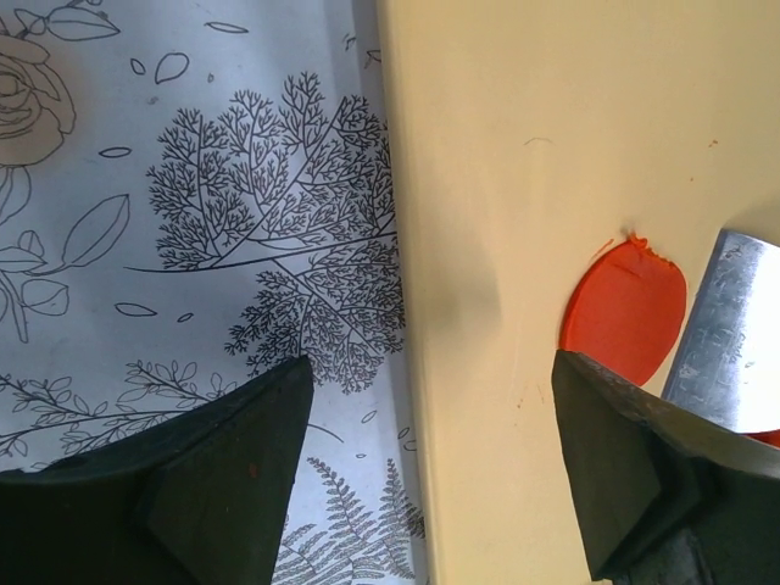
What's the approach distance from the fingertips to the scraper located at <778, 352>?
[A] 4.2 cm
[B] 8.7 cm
[A] 4.2 cm

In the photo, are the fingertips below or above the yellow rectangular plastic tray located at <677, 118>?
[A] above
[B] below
[B] below

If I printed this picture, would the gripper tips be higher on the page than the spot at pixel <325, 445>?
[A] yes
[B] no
[A] yes

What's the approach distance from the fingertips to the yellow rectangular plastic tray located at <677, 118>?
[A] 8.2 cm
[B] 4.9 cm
[A] 8.2 cm

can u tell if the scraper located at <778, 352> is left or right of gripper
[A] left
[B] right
[B] right

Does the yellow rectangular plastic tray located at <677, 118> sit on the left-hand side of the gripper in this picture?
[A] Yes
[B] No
[B] No

